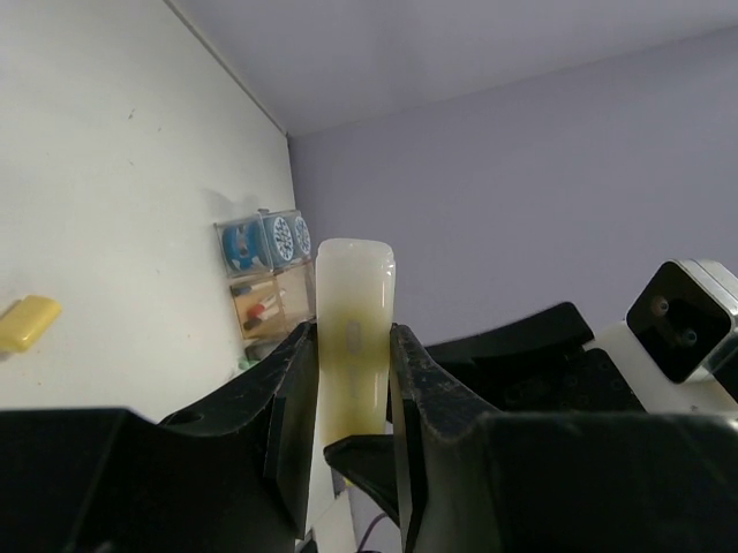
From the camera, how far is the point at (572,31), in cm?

76.0cm

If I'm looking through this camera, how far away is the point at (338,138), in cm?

96.4cm

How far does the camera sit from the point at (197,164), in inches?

21.8in

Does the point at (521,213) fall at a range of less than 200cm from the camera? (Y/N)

Y

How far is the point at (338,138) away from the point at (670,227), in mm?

661mm

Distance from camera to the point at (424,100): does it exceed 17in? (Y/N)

Y

